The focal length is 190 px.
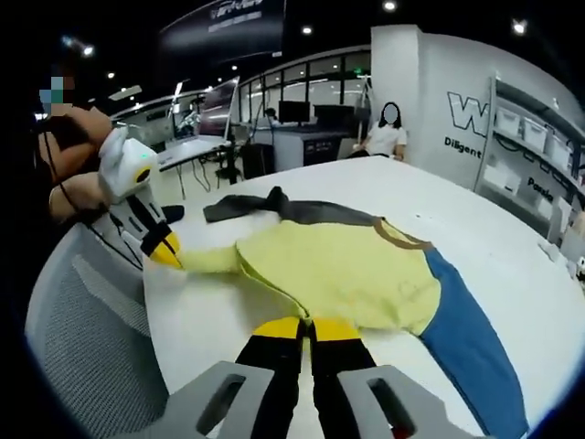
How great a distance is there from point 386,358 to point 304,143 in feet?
7.113

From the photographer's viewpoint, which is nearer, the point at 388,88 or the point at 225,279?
the point at 225,279

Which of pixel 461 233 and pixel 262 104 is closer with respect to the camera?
pixel 461 233

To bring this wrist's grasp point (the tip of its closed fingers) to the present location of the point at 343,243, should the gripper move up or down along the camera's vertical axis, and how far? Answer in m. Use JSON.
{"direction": "up", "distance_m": 0.029}

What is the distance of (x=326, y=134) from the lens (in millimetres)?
2103

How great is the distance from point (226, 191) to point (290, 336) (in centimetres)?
54.6

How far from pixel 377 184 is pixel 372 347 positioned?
0.550m

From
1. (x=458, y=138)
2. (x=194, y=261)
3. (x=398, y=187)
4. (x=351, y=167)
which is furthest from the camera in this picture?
(x=458, y=138)

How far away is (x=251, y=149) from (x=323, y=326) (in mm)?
2716

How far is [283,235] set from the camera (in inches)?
13.77

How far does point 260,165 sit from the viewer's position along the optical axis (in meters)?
2.457

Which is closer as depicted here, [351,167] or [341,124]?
[351,167]

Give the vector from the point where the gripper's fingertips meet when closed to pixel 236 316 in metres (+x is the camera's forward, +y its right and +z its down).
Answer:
(0.090, -0.097, 0.057)

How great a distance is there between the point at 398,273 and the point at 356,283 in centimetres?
7.5

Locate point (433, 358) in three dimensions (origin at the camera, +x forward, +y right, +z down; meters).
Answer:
(0.155, 0.159, 0.158)

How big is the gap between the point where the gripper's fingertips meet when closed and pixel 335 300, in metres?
0.119

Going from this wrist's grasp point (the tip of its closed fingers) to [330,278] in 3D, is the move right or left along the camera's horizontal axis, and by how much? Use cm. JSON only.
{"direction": "right", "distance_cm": 2.7}

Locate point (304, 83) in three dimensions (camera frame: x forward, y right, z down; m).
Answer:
(3.460, 0.031, -3.282)

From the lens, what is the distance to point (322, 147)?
85.16 inches

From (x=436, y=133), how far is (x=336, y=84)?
222.8cm

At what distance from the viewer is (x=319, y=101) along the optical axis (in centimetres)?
341.6

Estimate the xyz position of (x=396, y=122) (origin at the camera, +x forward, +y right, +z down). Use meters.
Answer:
(1.772, 1.056, -1.218)

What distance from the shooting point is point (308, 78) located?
10.914ft

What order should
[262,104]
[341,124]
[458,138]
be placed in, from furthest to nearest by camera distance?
[262,104] > [341,124] > [458,138]

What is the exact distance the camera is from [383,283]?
26.0 cm

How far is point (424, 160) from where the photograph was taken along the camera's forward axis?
82.58 inches

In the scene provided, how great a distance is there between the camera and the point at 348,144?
229.9cm
